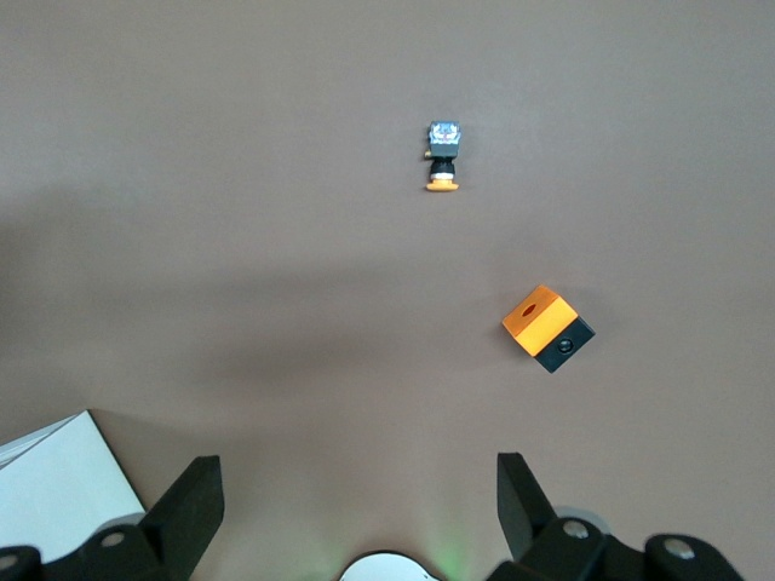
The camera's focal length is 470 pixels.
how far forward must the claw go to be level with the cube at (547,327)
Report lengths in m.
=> 0.375
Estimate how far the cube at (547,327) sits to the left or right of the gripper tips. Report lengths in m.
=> right by 0.197
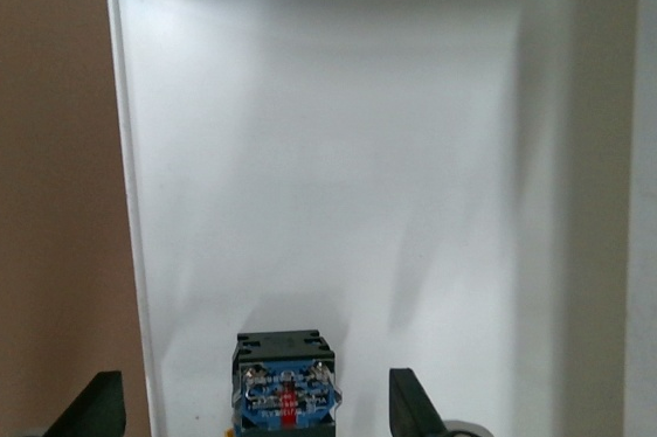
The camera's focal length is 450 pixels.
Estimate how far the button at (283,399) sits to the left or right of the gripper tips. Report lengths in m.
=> right by 0.010
